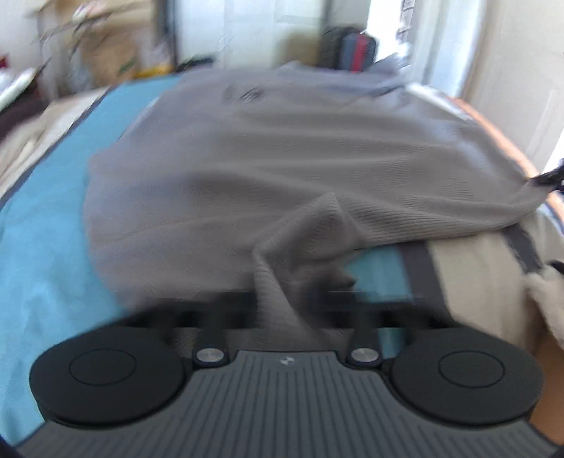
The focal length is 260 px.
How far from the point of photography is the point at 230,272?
151 millimetres

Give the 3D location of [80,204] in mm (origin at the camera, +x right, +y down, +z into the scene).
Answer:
(-187, -15, 185)

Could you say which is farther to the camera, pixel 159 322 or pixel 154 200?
pixel 154 200

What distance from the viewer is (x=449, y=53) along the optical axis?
74.88 inches

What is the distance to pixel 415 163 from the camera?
0.775 ft

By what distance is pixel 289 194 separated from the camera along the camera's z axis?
189 millimetres

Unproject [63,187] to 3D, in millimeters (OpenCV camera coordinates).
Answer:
(-230, -35, 198)

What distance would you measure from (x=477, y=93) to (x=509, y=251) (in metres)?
1.81

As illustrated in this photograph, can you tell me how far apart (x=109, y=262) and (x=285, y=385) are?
0.487 feet

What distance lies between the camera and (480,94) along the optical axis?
50.63 inches

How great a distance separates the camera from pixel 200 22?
50.03 inches

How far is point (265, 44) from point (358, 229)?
1.83 m

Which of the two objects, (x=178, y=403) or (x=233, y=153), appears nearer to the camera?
(x=178, y=403)

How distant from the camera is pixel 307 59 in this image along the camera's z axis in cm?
170.3

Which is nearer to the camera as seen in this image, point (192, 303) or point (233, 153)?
point (192, 303)

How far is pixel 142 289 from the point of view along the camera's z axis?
0.13 meters

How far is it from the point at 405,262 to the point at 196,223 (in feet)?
0.49
